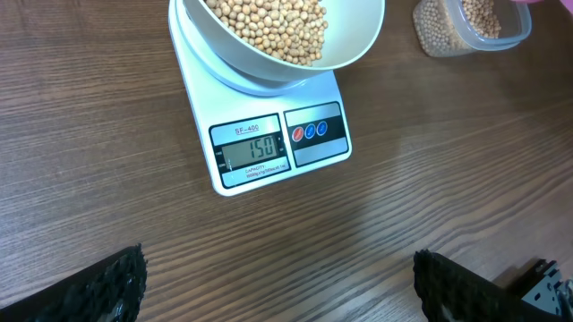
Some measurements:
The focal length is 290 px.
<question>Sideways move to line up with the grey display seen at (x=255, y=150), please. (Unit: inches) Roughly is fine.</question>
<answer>1 left</answer>
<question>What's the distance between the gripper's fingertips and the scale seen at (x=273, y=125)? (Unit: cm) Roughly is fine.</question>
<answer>19</answer>
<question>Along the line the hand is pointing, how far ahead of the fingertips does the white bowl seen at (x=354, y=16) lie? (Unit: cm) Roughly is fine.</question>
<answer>22</answer>
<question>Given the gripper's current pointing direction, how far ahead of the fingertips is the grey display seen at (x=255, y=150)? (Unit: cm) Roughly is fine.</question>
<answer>17</answer>
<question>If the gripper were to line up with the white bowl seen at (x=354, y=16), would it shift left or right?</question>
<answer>right</answer>
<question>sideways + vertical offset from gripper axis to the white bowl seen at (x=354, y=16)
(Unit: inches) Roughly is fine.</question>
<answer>2 right, 3 up</answer>
